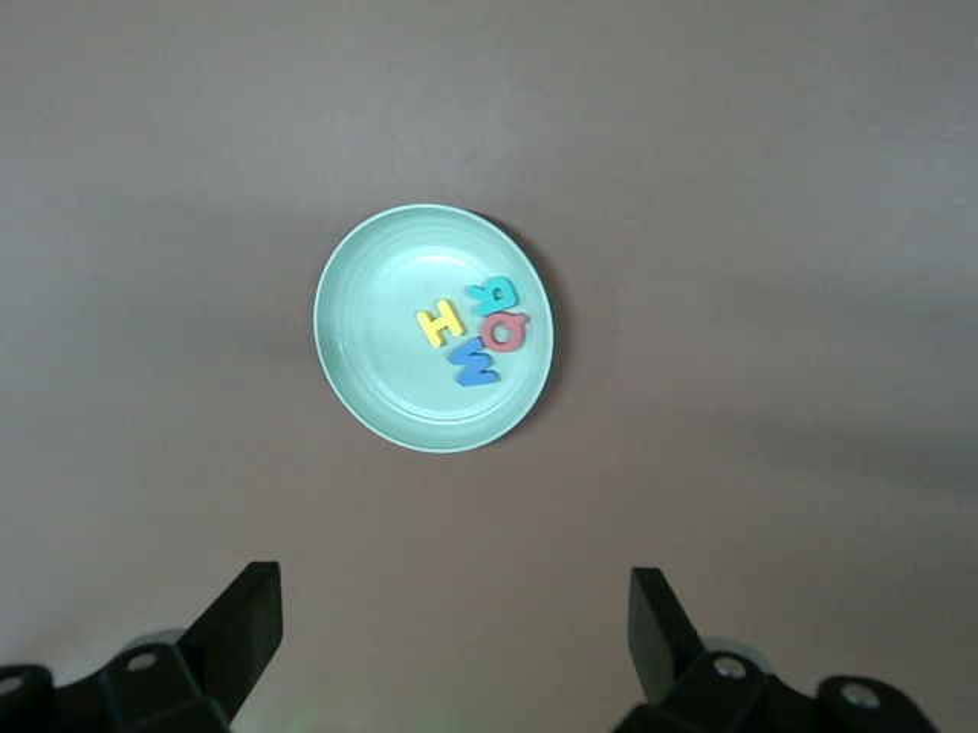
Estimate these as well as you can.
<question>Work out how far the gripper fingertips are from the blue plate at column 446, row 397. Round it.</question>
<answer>about 13 inches</answer>
